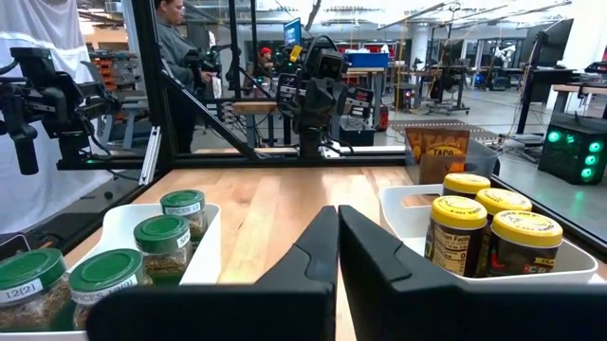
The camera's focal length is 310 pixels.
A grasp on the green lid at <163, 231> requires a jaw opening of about 1.7 inches.
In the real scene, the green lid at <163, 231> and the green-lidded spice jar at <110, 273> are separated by 2.1 inches, point to point.
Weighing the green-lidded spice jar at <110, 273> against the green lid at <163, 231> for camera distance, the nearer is the green-lidded spice jar.
